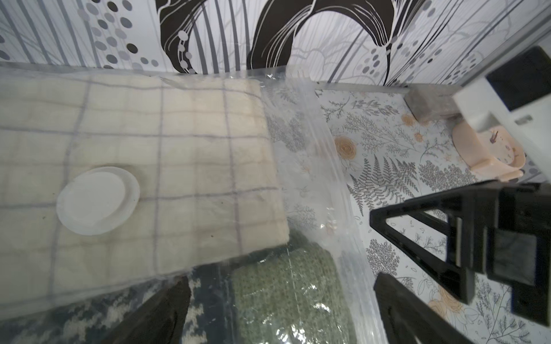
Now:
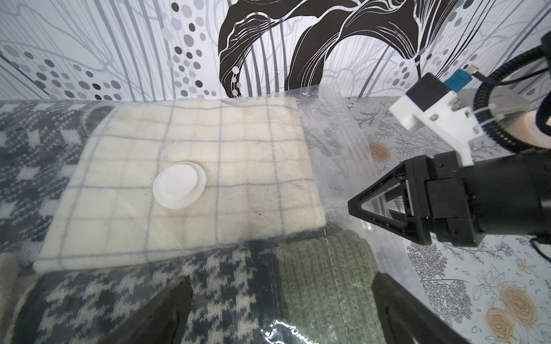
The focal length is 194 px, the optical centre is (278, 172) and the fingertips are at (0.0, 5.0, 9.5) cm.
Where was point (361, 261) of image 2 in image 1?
[324, 279]
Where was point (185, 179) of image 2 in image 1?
[107, 193]
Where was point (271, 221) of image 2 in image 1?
[226, 242]
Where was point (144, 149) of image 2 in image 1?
[41, 147]
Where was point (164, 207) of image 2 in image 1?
[76, 234]
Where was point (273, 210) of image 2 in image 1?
[228, 228]
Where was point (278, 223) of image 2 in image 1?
[235, 244]
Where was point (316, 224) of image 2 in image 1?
[278, 243]
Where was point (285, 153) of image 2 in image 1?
[245, 154]
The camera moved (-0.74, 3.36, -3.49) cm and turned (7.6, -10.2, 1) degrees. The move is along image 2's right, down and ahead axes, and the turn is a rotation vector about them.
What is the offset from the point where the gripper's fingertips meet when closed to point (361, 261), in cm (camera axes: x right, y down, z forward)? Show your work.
Same point in image 1: (324, 279)
Lens distortion: small
With the camera's turn undone = (324, 279) rotated by (-7.6, 10.2, -1) degrees = (371, 323)
Parallax in y = 323 - 261 = 62 px
Pixels from centre = 323 - 172 = 151 px
Depth = (focal length * move down - pixels from centre * move ahead) / parallax = (194 * 3.36 - 151 * (-3.49)) / 62 = (651.84 - (-526.99)) / 62 = 1178.83 / 62 = 19.0 cm
Right of the camera ≈ 8.1 cm
Down from the camera ≈ 8.1 cm
Offset = (right, down, depth) - fingertips = (8.1, 8.1, 19.0) - (0.0, 5.0, 9.5) = (8.1, 3.1, 9.5) cm
If I closed now, would that point be between the fingertips? no
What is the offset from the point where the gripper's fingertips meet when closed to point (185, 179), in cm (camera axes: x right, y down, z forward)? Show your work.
Same point in image 1: (107, 193)
Lens distortion: small
With the camera's turn undone = (107, 193) rotated by (-7.6, 10.2, -1) degrees = (158, 218)
Parallax in y = 218 - 179 = 39 px
Pixels from centre = 218 - 172 = 46 px
Depth = (focal length * move down - pixels from centre * move ahead) / parallax = (194 * 3.36 - 46 * (-3.49)) / 39 = (651.84 - (-160.54)) / 39 = 812.38 / 39 = 20.8 cm
Right of the camera = (x - centre x) * depth / focal length = (185 - 278) * 20.8 / 194 = -10.0 cm
Down from the camera = (y - centre y) * depth / focal length = (179 - 172) * 20.8 / 194 = 0.8 cm
Offset = (right, down, depth) - fingertips = (-10.0, 0.8, 20.8) - (0.0, 5.0, 9.5) = (-10.0, -4.2, 11.3) cm
If I closed now, would that point be between the fingertips? no
